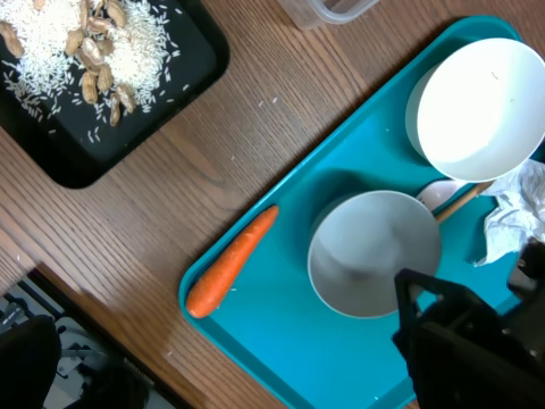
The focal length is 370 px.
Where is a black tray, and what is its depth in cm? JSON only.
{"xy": [76, 159], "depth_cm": 34.3}
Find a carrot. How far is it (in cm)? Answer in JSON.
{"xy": [209, 290], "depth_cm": 35.9}
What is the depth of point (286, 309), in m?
0.398
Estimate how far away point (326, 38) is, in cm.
33.1
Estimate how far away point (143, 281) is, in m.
0.380
